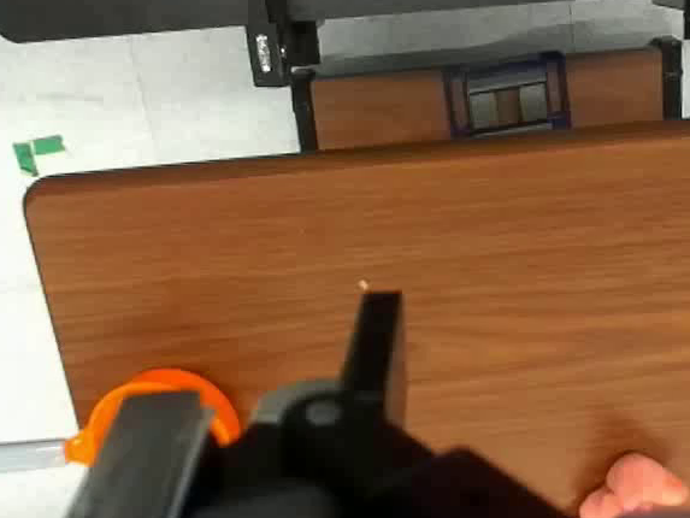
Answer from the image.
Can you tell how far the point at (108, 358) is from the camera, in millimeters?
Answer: 579 mm
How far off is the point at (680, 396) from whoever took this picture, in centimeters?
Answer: 54.7 cm
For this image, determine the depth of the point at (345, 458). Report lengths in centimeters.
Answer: 10.8 cm
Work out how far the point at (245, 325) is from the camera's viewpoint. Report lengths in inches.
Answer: 22.0 in
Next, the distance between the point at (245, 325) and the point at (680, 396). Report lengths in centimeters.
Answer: 28.0 cm
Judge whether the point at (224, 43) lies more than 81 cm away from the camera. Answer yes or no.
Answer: yes
